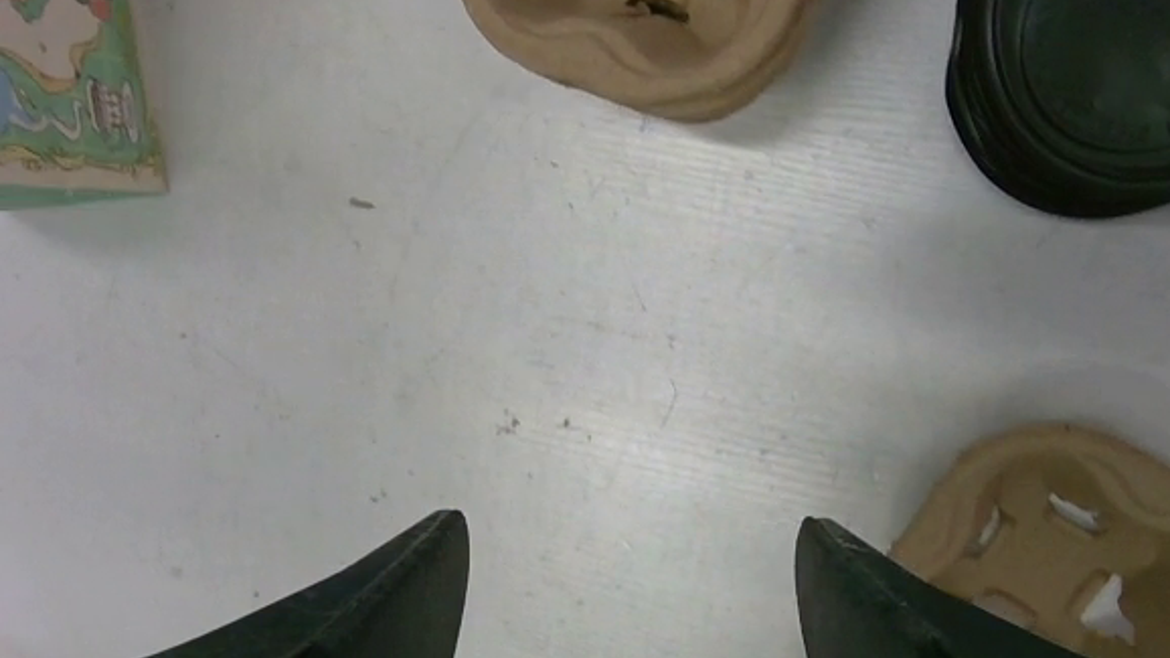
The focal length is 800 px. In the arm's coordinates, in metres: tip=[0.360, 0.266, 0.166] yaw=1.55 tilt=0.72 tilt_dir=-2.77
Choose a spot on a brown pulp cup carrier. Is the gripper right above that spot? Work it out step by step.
Brown pulp cup carrier: pixel (677, 35)
Going straight down, the gripper lands at: (770, 395)
Error right in the picture ≈ -0.025 m
Error up in the picture ≈ 0.117 m
Picture right, in the arm's axes = (cos(yaw), sin(yaw)) = (cos(1.55), sin(1.55)) = (0.021, 1.000)
Picture up, in the arm's axes = (-sin(yaw), cos(yaw)) = (-1.000, 0.021)
Move = error right * picture right + error up * picture up = -0.025 * (0.021, 1.000) + 0.117 * (-1.000, 0.021) = (-0.118, -0.023) m
New position = tip + move = (0.360, 0.266) + (-0.118, -0.023) = (0.242, 0.243) m
Distance to move = sqrt((-0.118)^2 + (-0.023)^2) = 0.120 m
Lined up (within 0.02 m)? 0.120 >= 0.02, so no
